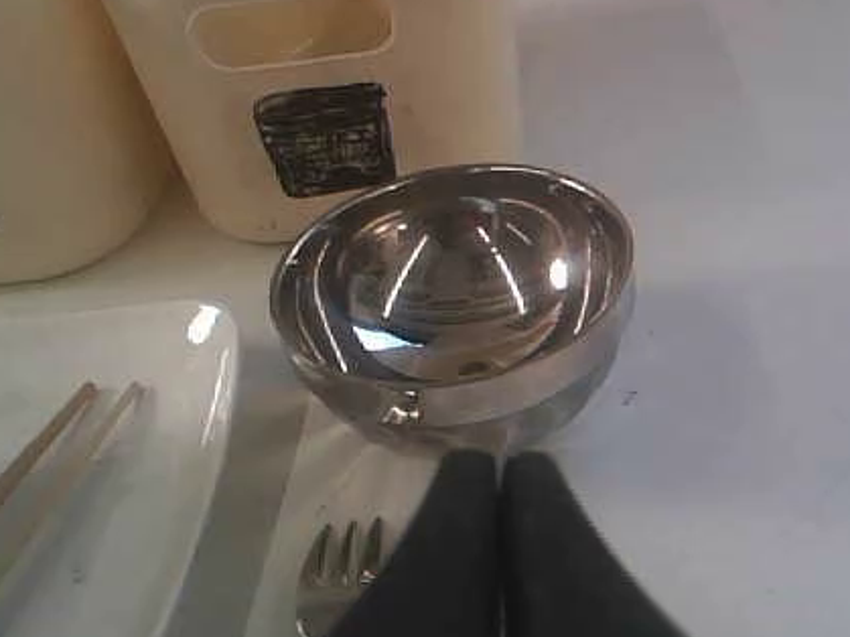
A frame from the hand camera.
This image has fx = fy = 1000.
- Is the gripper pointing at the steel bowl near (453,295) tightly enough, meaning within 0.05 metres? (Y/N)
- N
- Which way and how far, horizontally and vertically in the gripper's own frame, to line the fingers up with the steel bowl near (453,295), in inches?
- Left: 0.5 inches, down: 2.8 inches
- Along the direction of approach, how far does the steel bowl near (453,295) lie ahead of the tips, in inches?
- About 9.4 inches
